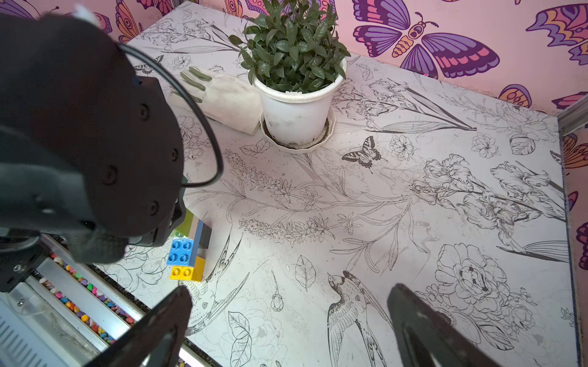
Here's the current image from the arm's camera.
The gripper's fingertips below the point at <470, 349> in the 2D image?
no
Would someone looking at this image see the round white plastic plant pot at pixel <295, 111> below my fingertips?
no
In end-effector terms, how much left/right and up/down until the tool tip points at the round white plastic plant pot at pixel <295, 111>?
right 8 millimetres, up 28 millimetres
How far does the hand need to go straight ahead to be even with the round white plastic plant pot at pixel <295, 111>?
~297 millimetres
